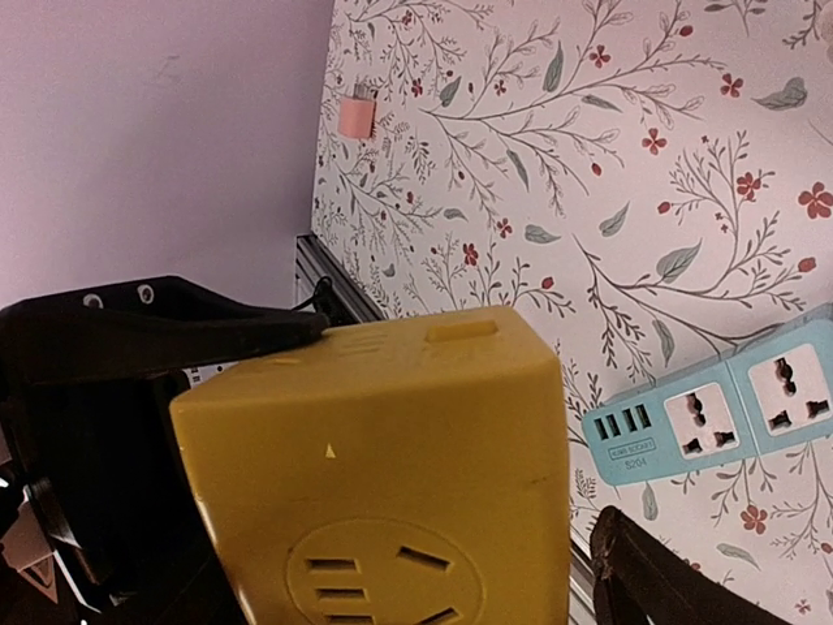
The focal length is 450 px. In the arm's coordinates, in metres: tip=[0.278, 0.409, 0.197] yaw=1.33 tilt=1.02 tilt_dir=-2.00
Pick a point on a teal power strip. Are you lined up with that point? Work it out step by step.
Teal power strip: pixel (752, 402)
Where the gripper would land if lowered vertically: (709, 369)
Error right in the image: about 0.025 m
Error up in the image: about -0.008 m
Image right, in the arm's axes = (cos(yaw), sin(yaw)) = (cos(1.33), sin(1.33)) = (0.238, 0.971)
Image up, in the arm's axes = (-sin(yaw), cos(yaw)) = (-0.971, 0.238)
Move = error right * image right + error up * image up = 0.025 * (0.238, 0.971) + (-0.008) * (-0.971, 0.238) = (0.014, 0.022) m
Target = tip + move = (0.278, 0.409) + (0.014, 0.022) = (0.292, 0.431) m
Distance to move = sqrt(0.014^2 + 0.022^2) = 0.026 m
Lined up (within 0.02 m)? 0.026 >= 0.02, so no
